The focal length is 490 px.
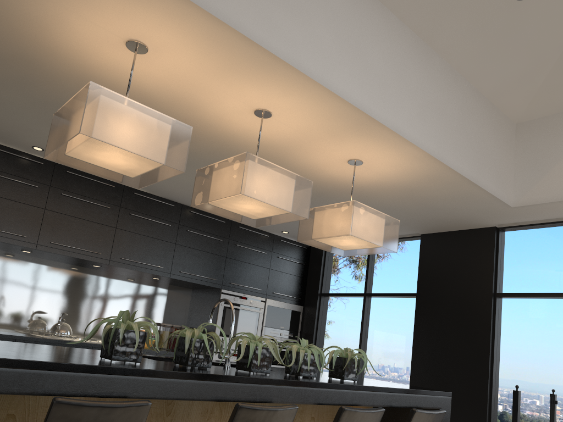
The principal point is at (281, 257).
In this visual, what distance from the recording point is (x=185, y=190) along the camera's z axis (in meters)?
5.18

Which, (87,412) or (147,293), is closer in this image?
(87,412)

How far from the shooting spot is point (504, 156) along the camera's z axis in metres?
4.35

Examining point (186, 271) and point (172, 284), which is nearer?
point (186, 271)

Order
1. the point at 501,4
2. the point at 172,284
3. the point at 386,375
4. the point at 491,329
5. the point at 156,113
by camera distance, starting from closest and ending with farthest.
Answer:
the point at 156,113 < the point at 501,4 < the point at 491,329 < the point at 386,375 < the point at 172,284

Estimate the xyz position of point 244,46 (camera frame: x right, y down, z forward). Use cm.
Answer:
(-19, -110, 253)

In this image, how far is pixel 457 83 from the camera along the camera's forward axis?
3857 mm

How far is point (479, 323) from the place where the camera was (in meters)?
4.93

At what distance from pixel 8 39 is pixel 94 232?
2456 mm

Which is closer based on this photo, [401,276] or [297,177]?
[297,177]

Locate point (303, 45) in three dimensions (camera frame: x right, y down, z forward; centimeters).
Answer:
(12, -119, 272)

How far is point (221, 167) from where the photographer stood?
2950 mm

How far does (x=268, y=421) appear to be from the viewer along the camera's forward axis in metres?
2.25

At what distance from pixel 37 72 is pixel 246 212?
1587mm

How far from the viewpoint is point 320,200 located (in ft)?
16.1

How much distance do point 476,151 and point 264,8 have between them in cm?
228

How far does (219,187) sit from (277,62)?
0.78m

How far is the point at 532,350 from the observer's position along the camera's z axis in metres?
4.59

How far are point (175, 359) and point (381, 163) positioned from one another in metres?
2.24

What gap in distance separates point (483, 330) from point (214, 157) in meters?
3.14

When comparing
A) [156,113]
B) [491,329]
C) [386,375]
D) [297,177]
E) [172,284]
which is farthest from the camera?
[172,284]

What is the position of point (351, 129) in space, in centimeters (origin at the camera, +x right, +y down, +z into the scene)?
(47, -87, 331)

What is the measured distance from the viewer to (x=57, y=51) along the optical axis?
2.81 metres
